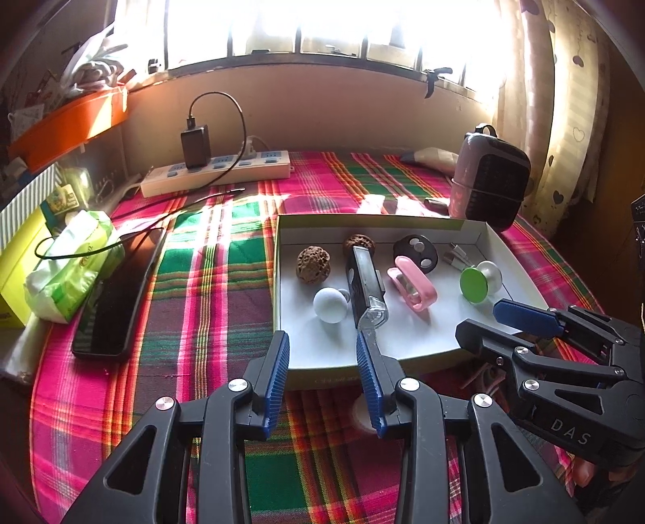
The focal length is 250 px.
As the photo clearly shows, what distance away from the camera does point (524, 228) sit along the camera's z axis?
1.114ft

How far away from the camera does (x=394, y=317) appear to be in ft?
0.62

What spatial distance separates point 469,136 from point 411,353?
265 mm

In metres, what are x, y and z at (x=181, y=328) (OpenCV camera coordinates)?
(-0.110, 0.043, 0.170)

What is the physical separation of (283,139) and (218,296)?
0.41 m

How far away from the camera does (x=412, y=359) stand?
0.416 feet

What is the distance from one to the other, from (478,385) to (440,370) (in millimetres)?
32

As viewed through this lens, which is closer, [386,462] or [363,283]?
[386,462]

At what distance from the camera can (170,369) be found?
14.3cm

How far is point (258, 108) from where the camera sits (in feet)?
1.35

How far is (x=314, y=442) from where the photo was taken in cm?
12.1

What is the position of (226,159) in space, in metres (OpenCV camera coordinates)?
(-0.159, -0.189, 0.360)

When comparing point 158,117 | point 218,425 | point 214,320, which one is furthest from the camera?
point 158,117

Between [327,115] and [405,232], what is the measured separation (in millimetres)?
363

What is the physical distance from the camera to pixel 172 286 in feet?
0.64

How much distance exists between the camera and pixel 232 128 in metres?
0.42

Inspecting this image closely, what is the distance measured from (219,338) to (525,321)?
22.0 cm

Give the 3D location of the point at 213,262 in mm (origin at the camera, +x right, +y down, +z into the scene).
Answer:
(-103, -11, 220)

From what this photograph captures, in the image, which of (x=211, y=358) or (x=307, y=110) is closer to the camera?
(x=211, y=358)

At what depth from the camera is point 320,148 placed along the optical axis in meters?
0.49

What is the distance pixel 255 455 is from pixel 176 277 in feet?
0.55

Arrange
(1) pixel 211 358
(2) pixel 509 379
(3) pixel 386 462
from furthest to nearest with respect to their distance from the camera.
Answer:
(1) pixel 211 358 > (3) pixel 386 462 > (2) pixel 509 379
